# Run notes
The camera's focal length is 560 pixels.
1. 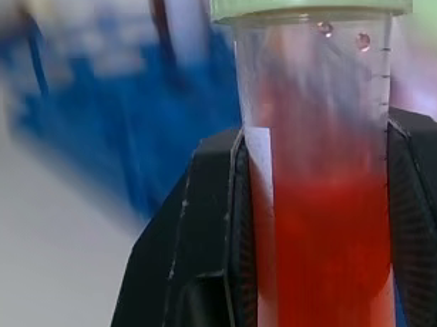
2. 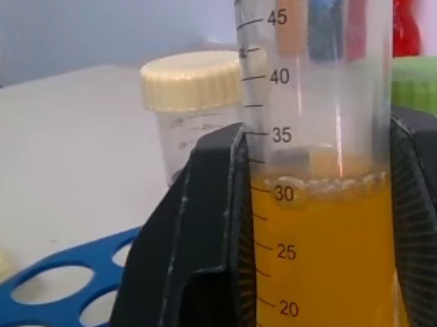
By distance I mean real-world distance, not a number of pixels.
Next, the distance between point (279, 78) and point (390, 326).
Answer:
4.8 cm
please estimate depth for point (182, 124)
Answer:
16.6 cm
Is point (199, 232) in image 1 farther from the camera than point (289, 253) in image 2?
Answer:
no
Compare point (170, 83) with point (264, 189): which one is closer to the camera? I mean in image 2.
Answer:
point (264, 189)
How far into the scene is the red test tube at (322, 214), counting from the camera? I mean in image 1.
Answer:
8.9 cm
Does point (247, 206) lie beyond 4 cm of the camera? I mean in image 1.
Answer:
yes
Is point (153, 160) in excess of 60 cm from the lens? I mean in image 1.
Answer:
no
